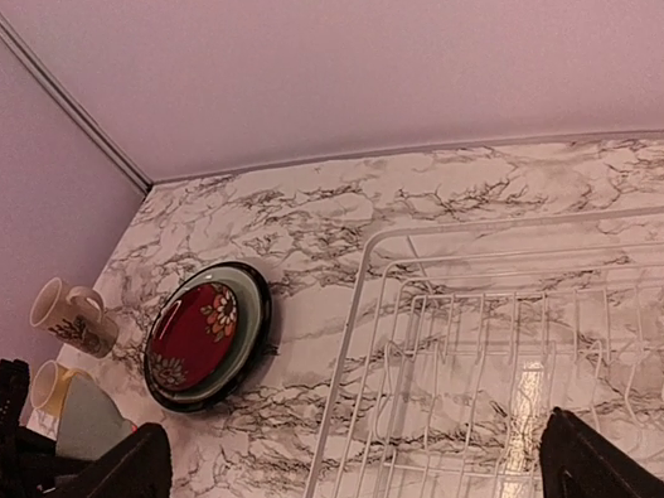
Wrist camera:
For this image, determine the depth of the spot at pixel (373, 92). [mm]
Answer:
Roughly 570 millimeters from the viewpoint.
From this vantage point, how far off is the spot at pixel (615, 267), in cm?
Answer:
Close to 36.8 centimeters.
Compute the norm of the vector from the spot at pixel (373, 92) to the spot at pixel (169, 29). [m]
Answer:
I get 0.335 meters.
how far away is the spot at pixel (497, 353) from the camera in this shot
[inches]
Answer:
It's 15.2 inches away.
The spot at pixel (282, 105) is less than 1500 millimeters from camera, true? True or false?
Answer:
true
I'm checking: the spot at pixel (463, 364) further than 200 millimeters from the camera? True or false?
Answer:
true
